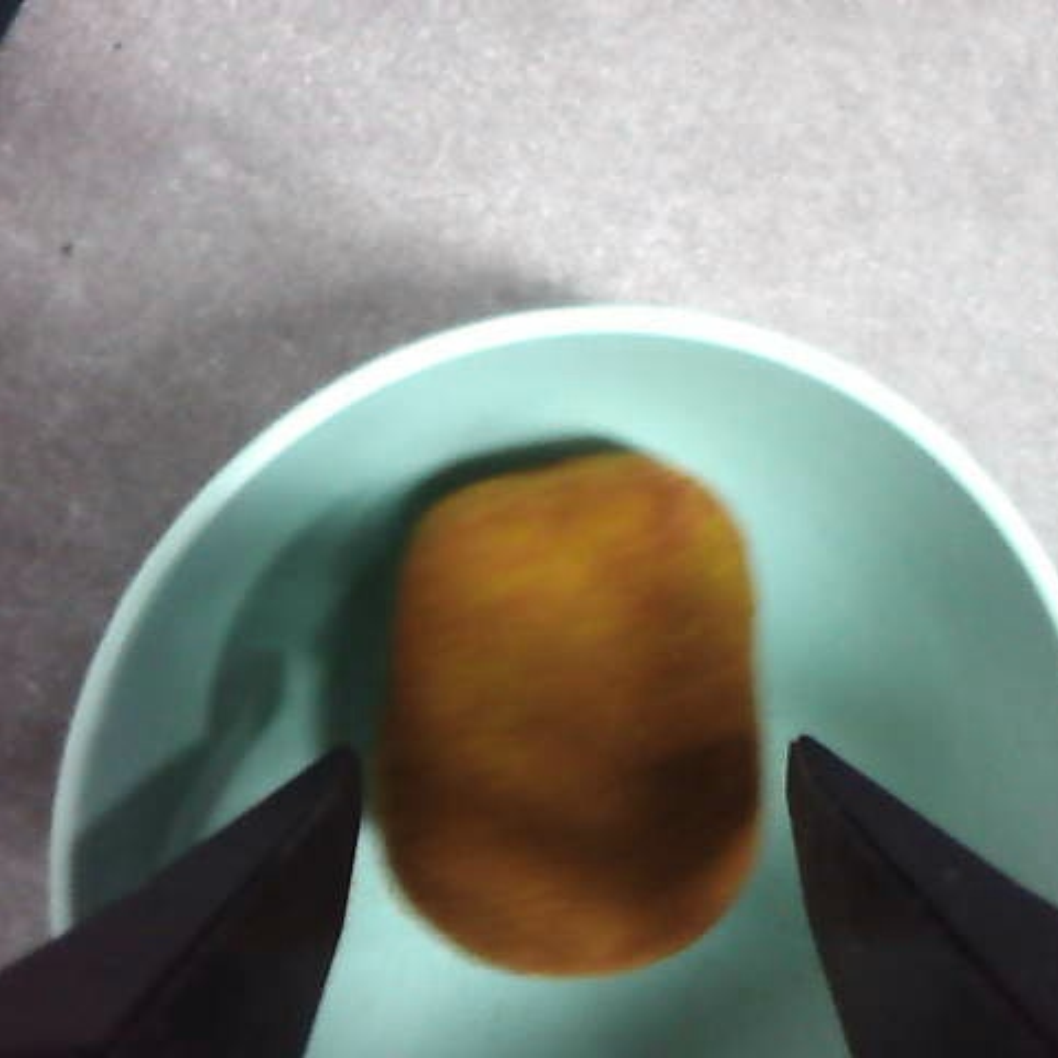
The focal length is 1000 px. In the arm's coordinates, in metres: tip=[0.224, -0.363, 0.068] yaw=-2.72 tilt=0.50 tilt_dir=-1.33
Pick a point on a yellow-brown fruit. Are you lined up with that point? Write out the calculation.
Yellow-brown fruit: at (567, 660)
Where the gripper would land: (586, 770)
Gap right in the image ≈ -0.003 m
Gap up in the image ≈ 0.013 m
Image right, in the arm's axes = (cos(yaw), sin(yaw)) = (cos(-2.72), sin(-2.72)) = (-0.912, -0.409)
Image up, in the arm's axes = (-sin(yaw), cos(yaw)) = (0.409, -0.912)
Move = gap right × image right + gap up × image up = -0.003 × (-0.912, -0.409) + 0.013 × (0.409, -0.912) = (0.008, -0.011) m
Goal = tip + move = (0.224, -0.363) + (0.008, -0.011) = (0.232, -0.374) m
Distance to move = √(0.008² + (-0.011)²) = 0.014 m
Lined up (within 0.02 m)? 0.014 < 0.02, so yes
